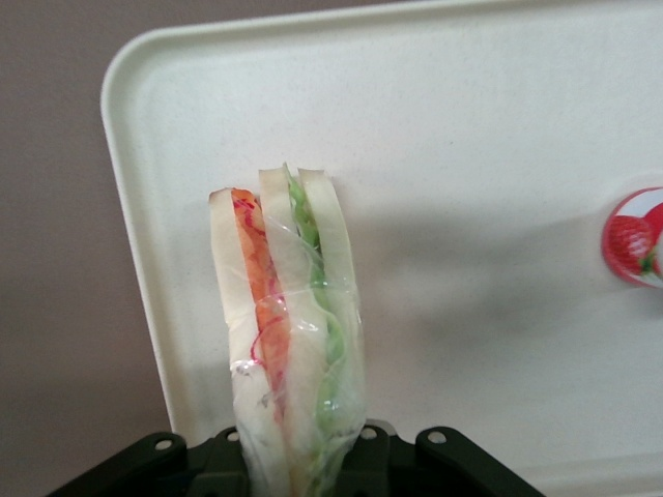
| the point at column 574, row 425 vs the point at column 406, row 473 farther | the point at column 574, row 425 |
| the wrapped wedge at column 291, row 343 depth | 12.2cm |
| the point at column 260, row 381 camera depth | 11.6cm |
| distance from camera to the point at column 311, row 317 | 12.7cm |
| the point at column 412, row 40 z distance from camera | 18.2cm |
